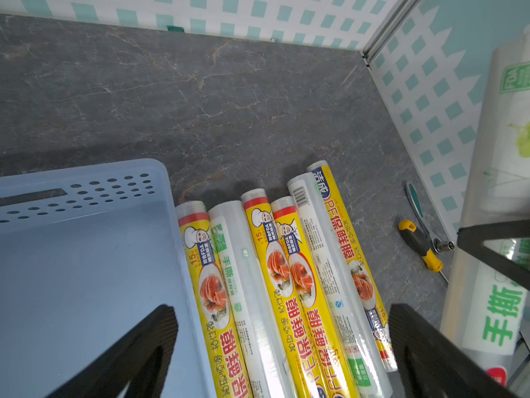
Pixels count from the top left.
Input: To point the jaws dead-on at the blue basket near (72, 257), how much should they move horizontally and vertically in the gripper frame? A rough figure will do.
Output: left by 0.23 metres, down by 0.08 metres
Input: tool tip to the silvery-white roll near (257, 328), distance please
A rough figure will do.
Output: about 0.19 metres
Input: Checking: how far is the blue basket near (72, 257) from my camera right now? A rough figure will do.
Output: about 0.25 metres
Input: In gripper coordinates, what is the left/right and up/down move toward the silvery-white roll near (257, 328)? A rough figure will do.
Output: left by 0.02 metres, down by 0.16 metres
